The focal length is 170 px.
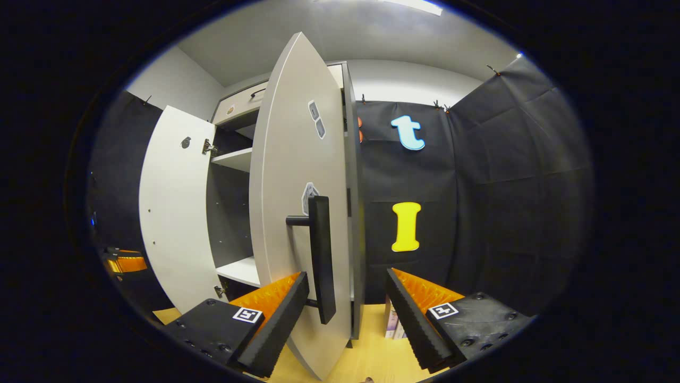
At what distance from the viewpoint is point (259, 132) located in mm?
120

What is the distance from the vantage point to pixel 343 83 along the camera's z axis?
0.38 m

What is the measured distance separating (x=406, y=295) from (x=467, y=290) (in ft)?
3.66

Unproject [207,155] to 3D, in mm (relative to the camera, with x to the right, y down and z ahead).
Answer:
(-469, -161, 447)

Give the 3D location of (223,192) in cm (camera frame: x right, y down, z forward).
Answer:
(-45.4, -1.3, 54.2)

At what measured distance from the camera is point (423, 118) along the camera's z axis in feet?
3.23

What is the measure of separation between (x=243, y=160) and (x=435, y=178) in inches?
40.45

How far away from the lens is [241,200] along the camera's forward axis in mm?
648

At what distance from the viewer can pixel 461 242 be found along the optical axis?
2.753 feet

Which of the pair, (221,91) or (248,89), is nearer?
(248,89)

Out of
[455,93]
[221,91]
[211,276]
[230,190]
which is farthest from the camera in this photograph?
[221,91]

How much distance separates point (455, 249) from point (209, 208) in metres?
1.33

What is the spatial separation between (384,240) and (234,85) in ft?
8.93

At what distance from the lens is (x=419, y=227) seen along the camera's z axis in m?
0.92

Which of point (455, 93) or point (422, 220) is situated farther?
point (455, 93)

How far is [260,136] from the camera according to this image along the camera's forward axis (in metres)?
0.12

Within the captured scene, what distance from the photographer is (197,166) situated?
15.90 inches

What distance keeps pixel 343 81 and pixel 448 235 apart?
1078mm

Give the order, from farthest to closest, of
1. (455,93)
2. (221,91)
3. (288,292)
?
(221,91)
(455,93)
(288,292)

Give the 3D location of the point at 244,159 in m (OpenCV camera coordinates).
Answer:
(-0.337, -0.143, 0.513)

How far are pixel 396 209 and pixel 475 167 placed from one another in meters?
0.57

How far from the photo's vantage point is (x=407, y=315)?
73 millimetres

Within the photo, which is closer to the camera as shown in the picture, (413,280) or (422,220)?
(413,280)
